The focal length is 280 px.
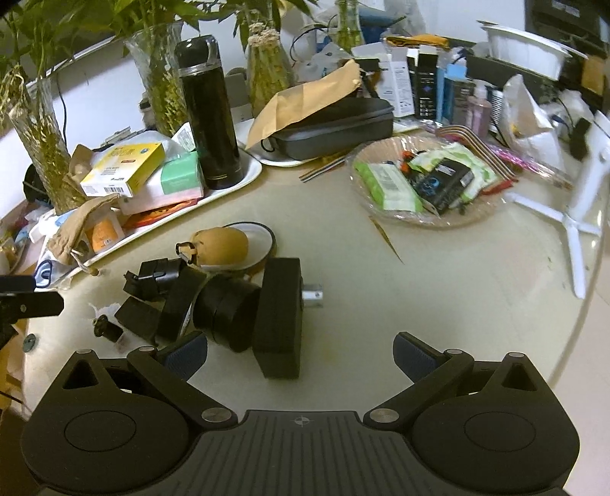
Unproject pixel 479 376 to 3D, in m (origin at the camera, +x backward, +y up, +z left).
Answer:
(-0.073, -0.036, -0.057)

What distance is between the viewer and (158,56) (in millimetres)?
343

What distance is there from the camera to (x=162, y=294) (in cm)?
26.7

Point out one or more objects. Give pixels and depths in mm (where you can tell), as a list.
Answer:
- black flask (212, 111): 345 mm
- white stand (576, 214)
- white tray (252, 168): 446 mm
- round coaster (259, 244): 321 mm
- yellow label (131, 166): 334 mm
- black tape roll (229, 309): 203 mm

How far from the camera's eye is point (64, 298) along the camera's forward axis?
304 millimetres

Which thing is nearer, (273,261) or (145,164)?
(273,261)

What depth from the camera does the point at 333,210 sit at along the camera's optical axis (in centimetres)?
36.5

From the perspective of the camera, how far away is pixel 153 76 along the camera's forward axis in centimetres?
36.7

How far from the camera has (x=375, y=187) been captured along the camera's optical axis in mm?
330

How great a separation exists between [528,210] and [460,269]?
20.0cm

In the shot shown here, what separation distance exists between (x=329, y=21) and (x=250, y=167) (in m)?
0.916

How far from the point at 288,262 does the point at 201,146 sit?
0.269 metres

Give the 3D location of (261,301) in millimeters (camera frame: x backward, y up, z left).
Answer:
(-203, -27, 29)

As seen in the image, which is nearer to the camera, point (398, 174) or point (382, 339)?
point (382, 339)

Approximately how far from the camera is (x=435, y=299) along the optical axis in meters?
0.251

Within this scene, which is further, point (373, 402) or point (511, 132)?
point (511, 132)

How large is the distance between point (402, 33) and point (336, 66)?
2.454ft

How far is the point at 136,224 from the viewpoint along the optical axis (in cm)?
38.0
